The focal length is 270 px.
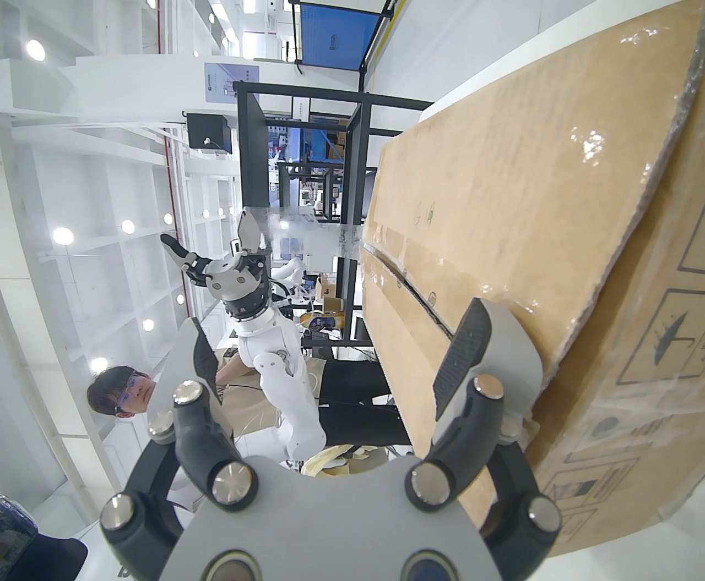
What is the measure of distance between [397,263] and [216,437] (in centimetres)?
19.0

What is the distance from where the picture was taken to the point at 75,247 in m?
3.06

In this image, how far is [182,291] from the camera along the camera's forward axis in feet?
17.07

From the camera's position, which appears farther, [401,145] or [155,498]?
[401,145]

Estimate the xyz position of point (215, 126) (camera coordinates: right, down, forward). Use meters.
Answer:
(-1.525, -1.934, 2.975)

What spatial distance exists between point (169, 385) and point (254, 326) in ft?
1.14

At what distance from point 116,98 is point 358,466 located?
4.24 m

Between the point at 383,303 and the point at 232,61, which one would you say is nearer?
the point at 383,303

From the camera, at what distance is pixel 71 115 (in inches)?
104.18

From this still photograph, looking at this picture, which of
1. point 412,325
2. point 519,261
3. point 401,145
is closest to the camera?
point 519,261

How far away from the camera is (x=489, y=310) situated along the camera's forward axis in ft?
0.30

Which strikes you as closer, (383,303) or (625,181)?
(625,181)

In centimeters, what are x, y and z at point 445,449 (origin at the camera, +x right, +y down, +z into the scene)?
(2.5, 3.9, 6.5)

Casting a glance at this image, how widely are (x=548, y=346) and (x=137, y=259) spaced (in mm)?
5302

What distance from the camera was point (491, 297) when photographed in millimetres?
113

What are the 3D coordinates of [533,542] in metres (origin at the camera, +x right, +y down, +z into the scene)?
(0.043, 0.057, 0.057)

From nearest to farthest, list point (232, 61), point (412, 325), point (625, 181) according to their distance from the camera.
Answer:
1. point (625, 181)
2. point (412, 325)
3. point (232, 61)

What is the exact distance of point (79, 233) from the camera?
3.16m

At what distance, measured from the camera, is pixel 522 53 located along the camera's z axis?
0.29m

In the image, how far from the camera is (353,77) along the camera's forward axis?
3.10m

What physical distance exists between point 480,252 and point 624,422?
8.4 cm

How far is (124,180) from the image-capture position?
385.8cm

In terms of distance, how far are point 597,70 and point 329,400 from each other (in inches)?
39.99
